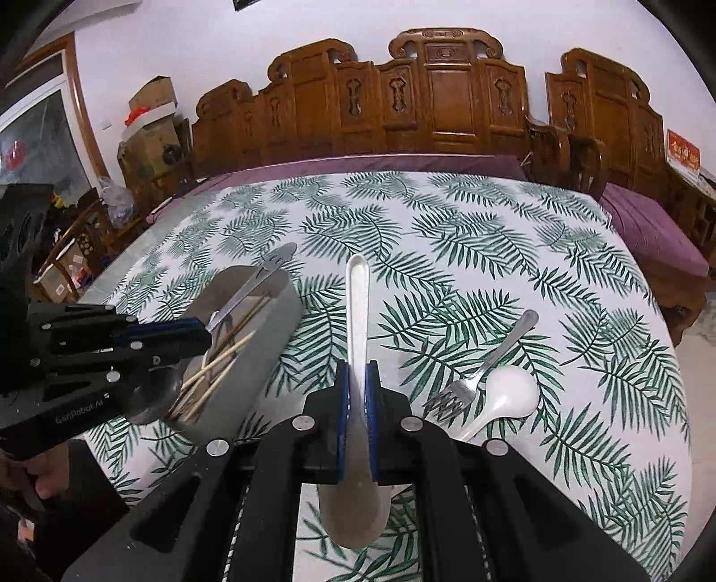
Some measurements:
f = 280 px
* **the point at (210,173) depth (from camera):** 162.7 centimetres
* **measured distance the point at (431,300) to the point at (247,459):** 27.2 centimetres
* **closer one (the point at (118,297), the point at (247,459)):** the point at (247,459)
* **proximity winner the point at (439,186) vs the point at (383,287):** the point at (383,287)
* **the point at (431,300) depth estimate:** 30.8 centimetres
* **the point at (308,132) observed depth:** 124.7 centimetres
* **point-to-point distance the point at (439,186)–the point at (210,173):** 178.1 centimetres
